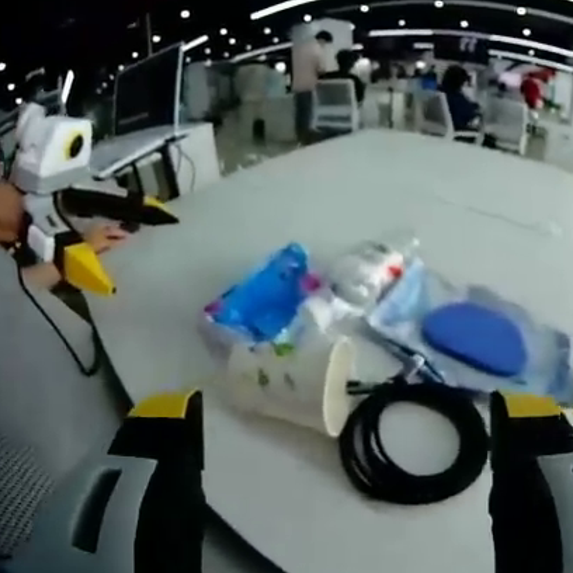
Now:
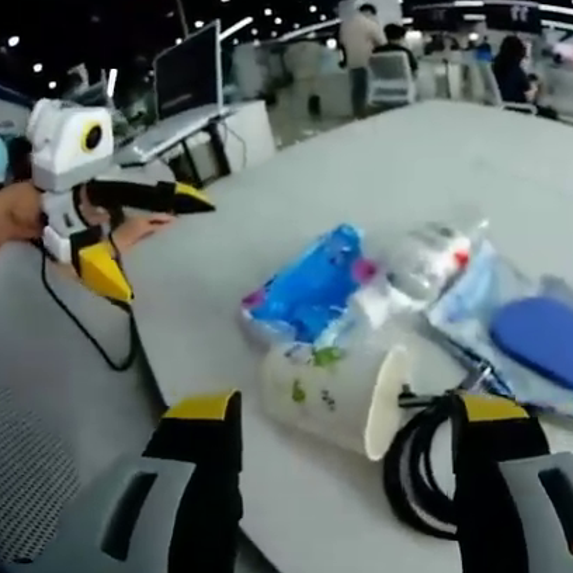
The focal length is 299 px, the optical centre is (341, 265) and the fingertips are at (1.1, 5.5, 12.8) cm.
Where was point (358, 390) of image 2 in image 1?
[315, 372]
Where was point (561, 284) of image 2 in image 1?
[486, 291]
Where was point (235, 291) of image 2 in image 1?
[194, 301]
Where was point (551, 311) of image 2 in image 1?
[477, 314]
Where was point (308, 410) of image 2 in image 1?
[271, 394]
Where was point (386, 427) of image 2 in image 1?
[339, 410]
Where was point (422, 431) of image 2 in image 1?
[369, 413]
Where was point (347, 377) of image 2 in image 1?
[306, 363]
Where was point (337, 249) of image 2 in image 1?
[287, 265]
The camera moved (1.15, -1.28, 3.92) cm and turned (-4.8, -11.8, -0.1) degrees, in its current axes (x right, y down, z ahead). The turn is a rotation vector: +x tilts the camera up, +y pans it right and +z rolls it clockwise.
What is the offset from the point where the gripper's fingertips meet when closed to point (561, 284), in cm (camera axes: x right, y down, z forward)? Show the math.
Match in image 1: (486, 291)
Lens distortion: too large to triangulate
Estimated depth: about 22.7 cm
Right of the camera: about 20.8 cm
Down from the camera: about 1.8 cm
From the fingertips = (right, down, depth) - fingertips = (20.8, 1.8, 22.7) - (1.1, 5.5, 12.8) = (19.7, -3.7, 9.9) cm
Between the fingers? no
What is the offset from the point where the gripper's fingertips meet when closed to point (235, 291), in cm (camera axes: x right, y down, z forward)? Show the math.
Match in image 1: (194, 301)
Lens distortion: too large to triangulate
Estimated depth: about 31.6 cm
Right of the camera: about -11.8 cm
Down from the camera: about 2.9 cm
From the fingertips = (right, down, depth) - fingertips = (-11.8, 2.9, 31.6) - (1.1, 5.5, 12.8) = (-12.9, -2.6, 18.8) cm
Between the fingers? no
